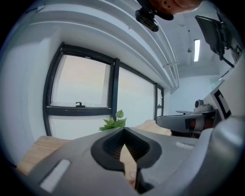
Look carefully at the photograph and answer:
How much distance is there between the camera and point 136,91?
1.233 meters

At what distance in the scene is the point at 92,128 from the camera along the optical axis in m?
0.686

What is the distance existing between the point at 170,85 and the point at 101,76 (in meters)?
3.066

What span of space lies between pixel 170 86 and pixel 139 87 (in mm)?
2353

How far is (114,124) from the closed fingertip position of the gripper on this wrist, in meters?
0.245

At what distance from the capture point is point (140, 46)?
2.497 feet

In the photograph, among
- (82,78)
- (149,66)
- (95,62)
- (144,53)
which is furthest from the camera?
(149,66)

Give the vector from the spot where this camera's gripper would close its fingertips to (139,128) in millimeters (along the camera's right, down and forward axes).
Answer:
(203, 315, 543)

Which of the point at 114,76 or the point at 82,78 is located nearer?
the point at 82,78

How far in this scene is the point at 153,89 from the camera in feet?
5.842

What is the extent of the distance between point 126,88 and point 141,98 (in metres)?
0.505

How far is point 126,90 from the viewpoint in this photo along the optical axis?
105.5 cm

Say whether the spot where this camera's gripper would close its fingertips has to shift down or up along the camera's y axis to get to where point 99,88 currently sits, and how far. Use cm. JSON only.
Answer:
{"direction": "up", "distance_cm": 18.8}

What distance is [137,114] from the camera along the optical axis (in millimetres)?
1234

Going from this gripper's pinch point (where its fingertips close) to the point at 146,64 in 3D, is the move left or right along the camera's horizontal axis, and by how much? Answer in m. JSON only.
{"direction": "right", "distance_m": 0.450}

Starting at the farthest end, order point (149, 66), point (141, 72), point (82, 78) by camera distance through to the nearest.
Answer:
point (141, 72) > point (149, 66) > point (82, 78)

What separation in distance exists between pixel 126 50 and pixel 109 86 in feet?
1.907

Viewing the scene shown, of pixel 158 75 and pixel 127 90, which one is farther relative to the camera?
pixel 158 75

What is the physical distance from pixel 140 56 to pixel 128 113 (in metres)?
1.088

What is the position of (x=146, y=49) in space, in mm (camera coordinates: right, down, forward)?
(425, -881, 817)

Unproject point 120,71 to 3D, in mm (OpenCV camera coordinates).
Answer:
(-37, -494, 987)

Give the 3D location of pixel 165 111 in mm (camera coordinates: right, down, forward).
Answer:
(1880, 604, 2173)

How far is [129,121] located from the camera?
108.1cm

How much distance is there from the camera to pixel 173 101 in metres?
2.506

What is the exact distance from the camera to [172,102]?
2.564 m

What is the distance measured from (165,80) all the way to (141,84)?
4.497ft
